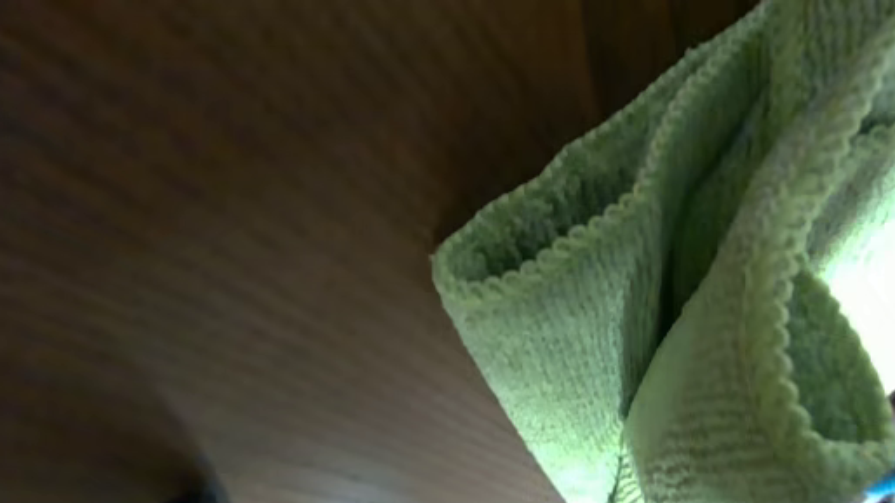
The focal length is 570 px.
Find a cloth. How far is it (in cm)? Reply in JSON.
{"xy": [742, 220], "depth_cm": 7.2}
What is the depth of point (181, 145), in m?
0.06
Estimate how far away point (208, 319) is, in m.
0.08
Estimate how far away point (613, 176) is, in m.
0.09
